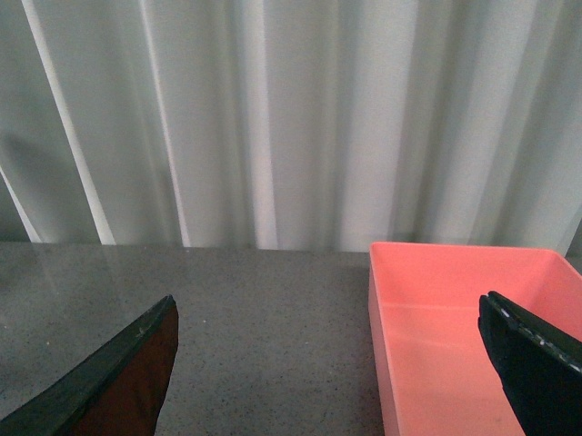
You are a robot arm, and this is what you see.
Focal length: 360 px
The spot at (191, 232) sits 66.6 cm from the camera.
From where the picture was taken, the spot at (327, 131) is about 57.7 cm away.
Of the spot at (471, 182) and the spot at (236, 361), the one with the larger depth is the spot at (471, 182).
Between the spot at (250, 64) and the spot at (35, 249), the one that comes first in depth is the spot at (250, 64).
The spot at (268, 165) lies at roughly 59.5 cm from the camera.
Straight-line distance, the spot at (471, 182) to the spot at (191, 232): 48.1 cm.
